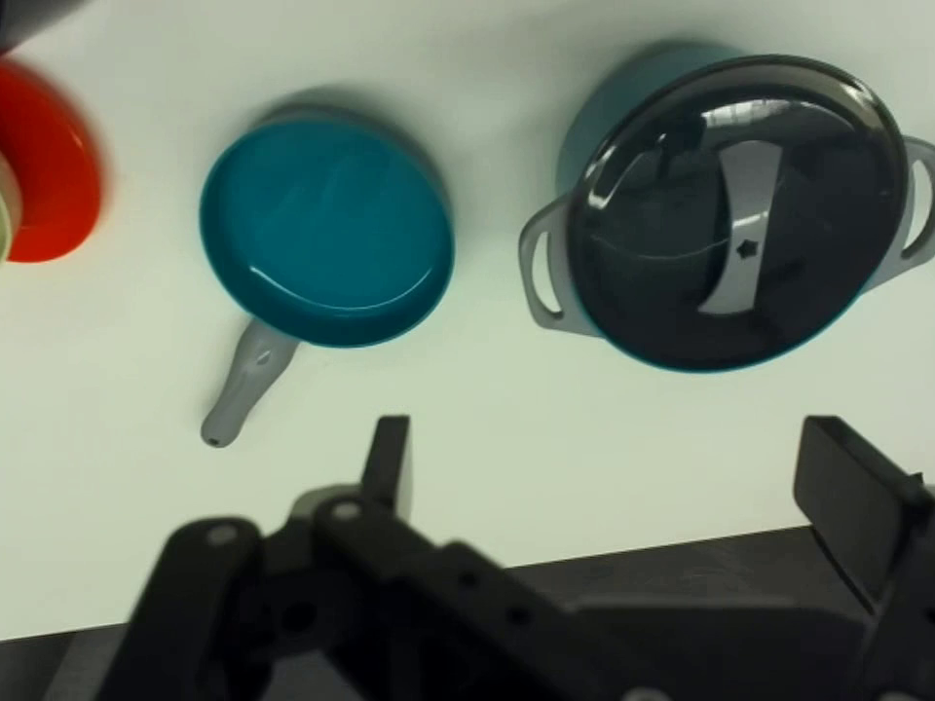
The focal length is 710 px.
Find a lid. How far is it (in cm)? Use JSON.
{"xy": [653, 224], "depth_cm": 23.7}
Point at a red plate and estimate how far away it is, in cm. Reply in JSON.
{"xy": [62, 166], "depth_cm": 32.2}
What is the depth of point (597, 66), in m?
0.302
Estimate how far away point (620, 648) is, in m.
0.078
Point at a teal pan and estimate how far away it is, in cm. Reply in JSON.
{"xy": [326, 229], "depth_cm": 34.4}
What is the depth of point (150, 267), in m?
0.360
